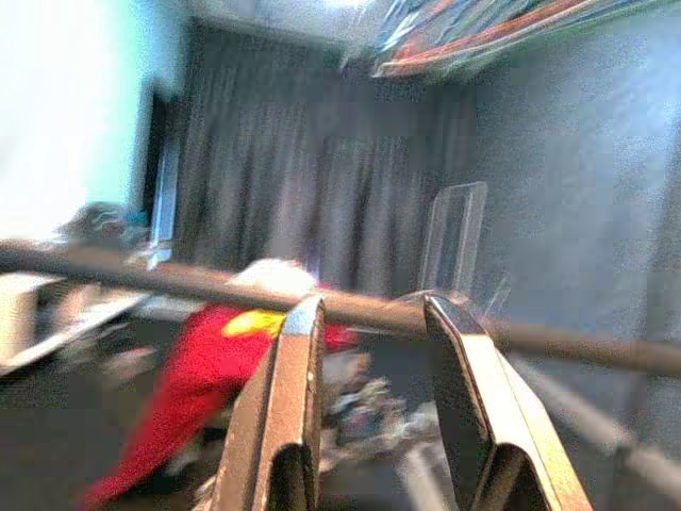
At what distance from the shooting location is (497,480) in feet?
0.23

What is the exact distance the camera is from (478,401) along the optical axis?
0.07 meters

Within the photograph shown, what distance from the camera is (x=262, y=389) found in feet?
0.25

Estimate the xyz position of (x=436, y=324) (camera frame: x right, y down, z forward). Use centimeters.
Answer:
(2.1, 1.7, 9.4)

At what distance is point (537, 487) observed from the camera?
0.06 meters

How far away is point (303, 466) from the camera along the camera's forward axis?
0.07 m

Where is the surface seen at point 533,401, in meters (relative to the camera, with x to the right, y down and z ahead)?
(0.033, 0.027, 0.074)

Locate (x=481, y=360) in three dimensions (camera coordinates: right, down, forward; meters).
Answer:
(0.026, 0.021, 0.079)

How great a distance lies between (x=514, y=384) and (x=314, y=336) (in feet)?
0.13

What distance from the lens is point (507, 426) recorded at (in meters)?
0.07

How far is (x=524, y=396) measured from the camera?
0.07 metres

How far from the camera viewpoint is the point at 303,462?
67 mm

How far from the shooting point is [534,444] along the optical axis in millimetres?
67
